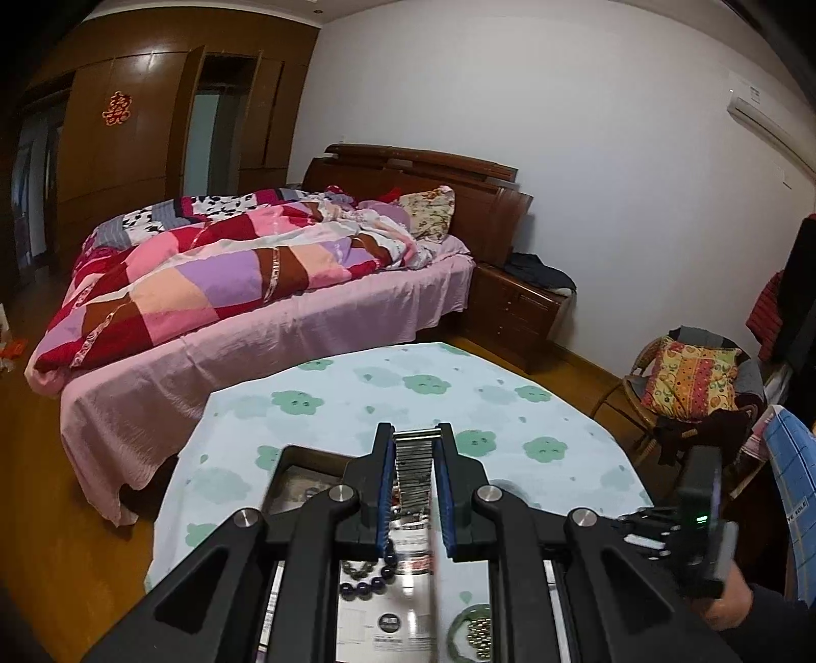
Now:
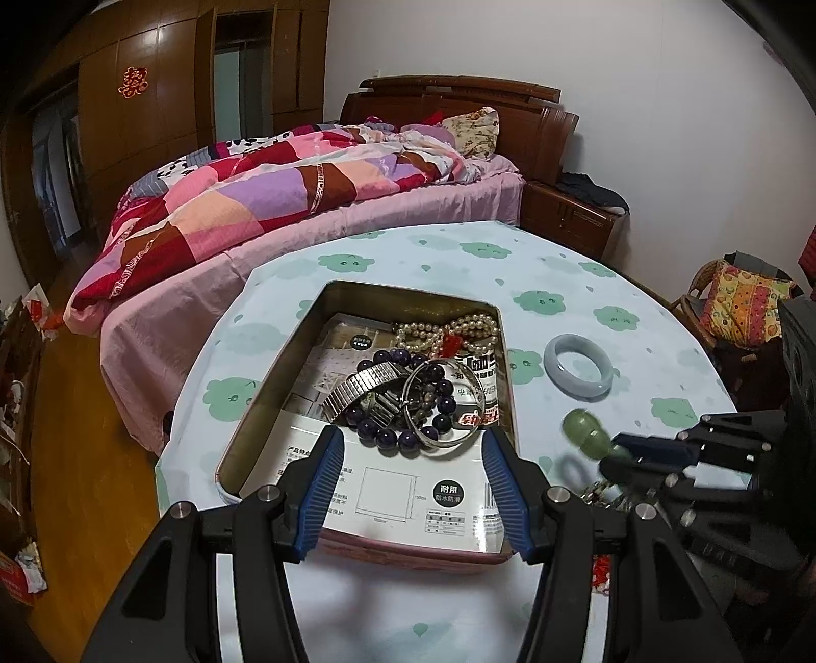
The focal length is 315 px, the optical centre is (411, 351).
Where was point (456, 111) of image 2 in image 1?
[414, 188]
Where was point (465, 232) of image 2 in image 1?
[408, 362]
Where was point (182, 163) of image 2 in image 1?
[147, 215]
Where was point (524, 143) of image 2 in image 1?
[477, 223]
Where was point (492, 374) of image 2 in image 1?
[424, 526]
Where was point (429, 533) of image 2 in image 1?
[376, 650]
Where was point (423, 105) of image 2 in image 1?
[383, 177]
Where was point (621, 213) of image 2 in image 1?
[567, 294]
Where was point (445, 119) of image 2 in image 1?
[403, 195]
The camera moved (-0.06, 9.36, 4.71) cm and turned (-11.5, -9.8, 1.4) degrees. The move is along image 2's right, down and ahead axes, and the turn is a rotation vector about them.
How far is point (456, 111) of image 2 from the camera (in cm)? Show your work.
Same point in image 1: (414, 188)
Lens distortion: too large to triangulate
Depth by eye ≈ 155.3 cm
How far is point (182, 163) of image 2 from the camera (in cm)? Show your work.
Same point in image 1: (147, 215)
Lens distortion: too large to triangulate
Depth by eye ≈ 118.2 cm
